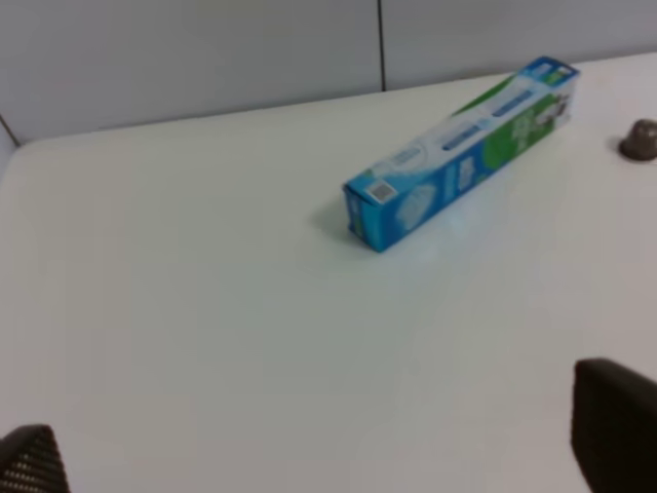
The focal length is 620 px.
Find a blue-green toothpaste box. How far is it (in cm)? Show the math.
Pixel: (462, 149)
Edge pixels: (348, 227), (577, 78)
Apparent size = sqrt((577 - 348)^2 + (227 - 78)^2) = 273 px
Actual size ≈ 24.7 cm
Distance = focal length * actual size / apparent size = 620 * 24.7 / 273 = 56.1 cm
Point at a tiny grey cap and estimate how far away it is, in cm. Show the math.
Pixel: (642, 140)
Edge pixels: (637, 121), (637, 160)
Apparent size = 160 - 121 = 39 px
Actual size ≈ 3.4 cm
Distance = focal length * actual size / apparent size = 620 * 3.4 / 39 = 54.1 cm
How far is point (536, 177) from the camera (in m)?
0.562
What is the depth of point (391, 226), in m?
0.503
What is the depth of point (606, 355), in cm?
43.3
